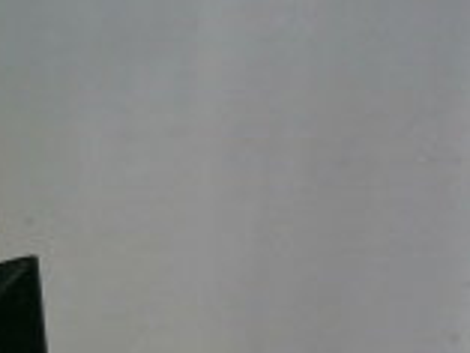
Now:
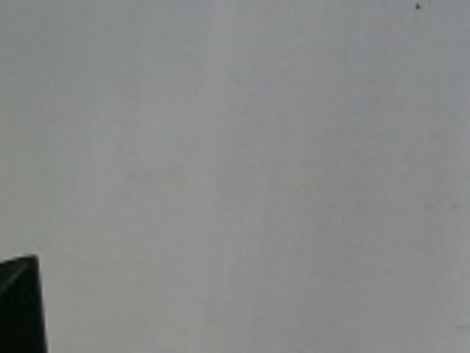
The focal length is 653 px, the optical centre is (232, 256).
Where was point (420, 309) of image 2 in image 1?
[427, 267]
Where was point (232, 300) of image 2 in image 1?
[237, 264]
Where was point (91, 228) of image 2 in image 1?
[93, 195]
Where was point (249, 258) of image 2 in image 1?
[253, 220]
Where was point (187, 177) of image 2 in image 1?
[187, 140]
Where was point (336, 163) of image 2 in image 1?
[337, 120]
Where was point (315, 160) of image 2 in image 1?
[316, 118]
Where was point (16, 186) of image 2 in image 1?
[16, 155]
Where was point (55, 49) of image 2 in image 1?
[51, 14]
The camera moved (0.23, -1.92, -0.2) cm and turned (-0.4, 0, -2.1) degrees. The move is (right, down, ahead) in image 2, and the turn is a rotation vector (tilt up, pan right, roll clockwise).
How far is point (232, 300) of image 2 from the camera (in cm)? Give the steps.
Same point in image 1: (237, 264)
Lens distortion: small
Without the rotation = (237, 264) rotated by (0.4, 0, 2.1) degrees = (237, 260)
Shift in y = 260 − 300 = -40 px
Pixels from centre = 260 − 256 = 4 px
Depth = (focal length × move down − pixels from centre × move ahead) / shift = (653 × (-1.92) − 4 × (-0.2)) / (-40) = (-1253.76 − (-0.8)) / (-40) = -1252.96 / (-40) = 31.3 cm
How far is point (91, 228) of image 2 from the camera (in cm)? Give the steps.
Same point in image 1: (93, 195)
Lens distortion: small
Without the rotation = (93, 195) rotated by (0.4, 0, 2.1) degrees = (95, 185)
Shift in y = 185 − 228 = -43 px
Pixels from centre = 185 − 256 = -71 px
Depth = (focal length × move down − pixels from centre × move ahead) / shift = (653 × (-1.92) − (-71) × (-0.2)) / (-43) = (-1253.76 − 14.2) / (-43) = -1267.96 / (-43) = 29.5 cm
